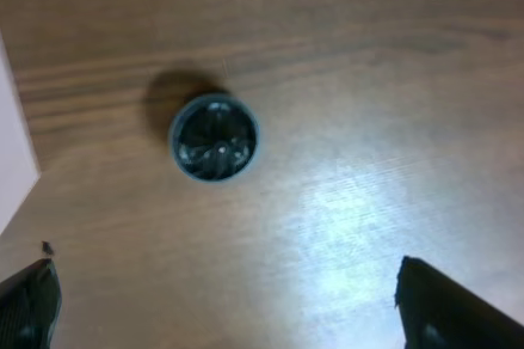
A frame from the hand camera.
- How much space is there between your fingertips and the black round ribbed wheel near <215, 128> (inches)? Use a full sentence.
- From the fingertips, the distance to the black round ribbed wheel near <215, 128> comes to 5 inches.
